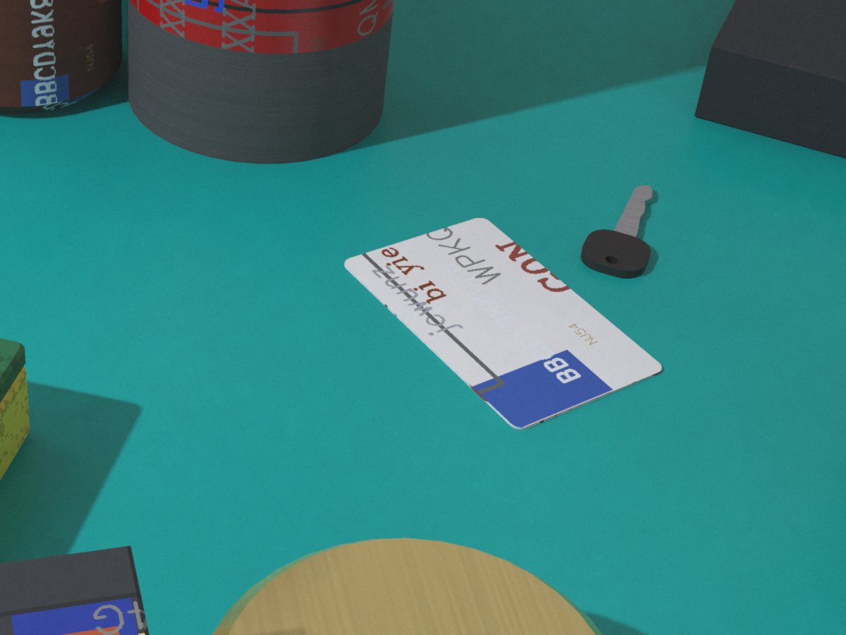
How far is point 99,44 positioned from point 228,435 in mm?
173

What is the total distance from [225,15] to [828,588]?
9.52 inches

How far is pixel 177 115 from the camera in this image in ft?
1.615

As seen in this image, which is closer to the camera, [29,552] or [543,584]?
[543,584]

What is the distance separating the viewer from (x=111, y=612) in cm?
25.6

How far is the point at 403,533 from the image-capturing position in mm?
371

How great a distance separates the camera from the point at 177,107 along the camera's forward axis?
1.609 ft

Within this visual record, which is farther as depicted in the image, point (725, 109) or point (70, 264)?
point (725, 109)

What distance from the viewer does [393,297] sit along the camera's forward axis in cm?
44.5

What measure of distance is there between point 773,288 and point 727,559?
0.399 feet

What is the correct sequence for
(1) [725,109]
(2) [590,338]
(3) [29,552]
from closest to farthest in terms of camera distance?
1. (3) [29,552]
2. (2) [590,338]
3. (1) [725,109]

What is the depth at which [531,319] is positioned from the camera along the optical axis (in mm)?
444

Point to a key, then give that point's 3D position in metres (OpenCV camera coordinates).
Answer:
[620,242], at (0.062, -0.023, 0.477)

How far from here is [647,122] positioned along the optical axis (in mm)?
546

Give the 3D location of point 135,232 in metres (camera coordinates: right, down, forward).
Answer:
(-0.086, -0.025, 0.458)

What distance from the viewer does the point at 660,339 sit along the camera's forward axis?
0.444 m

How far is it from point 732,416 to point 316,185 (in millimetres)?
154

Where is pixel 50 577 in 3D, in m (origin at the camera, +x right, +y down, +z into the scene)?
(-0.063, 0.044, 0.260)
